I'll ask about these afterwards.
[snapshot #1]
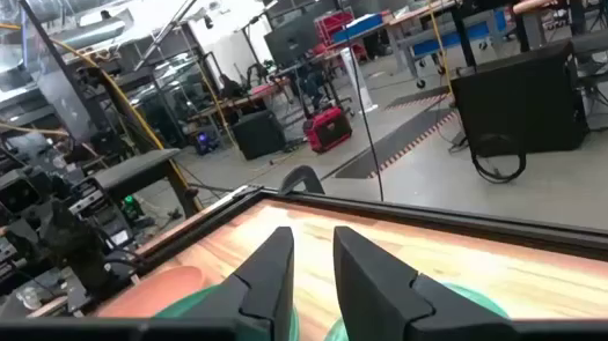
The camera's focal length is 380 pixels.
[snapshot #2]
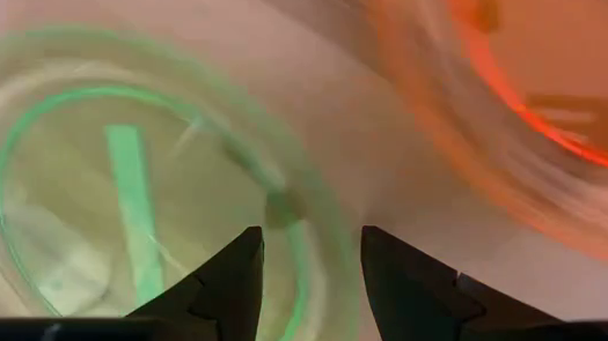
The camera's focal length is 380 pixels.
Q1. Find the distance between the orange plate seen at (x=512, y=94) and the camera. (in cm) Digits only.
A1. 9

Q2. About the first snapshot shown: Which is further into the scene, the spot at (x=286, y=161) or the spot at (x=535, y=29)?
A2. spot at (x=286, y=161)

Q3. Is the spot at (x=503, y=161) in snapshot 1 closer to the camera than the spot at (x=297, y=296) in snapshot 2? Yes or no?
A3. No

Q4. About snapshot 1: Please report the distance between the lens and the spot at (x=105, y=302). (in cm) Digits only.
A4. 64

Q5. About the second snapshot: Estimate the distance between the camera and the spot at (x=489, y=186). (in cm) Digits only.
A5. 10

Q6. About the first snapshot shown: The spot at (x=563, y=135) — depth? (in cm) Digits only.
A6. 210

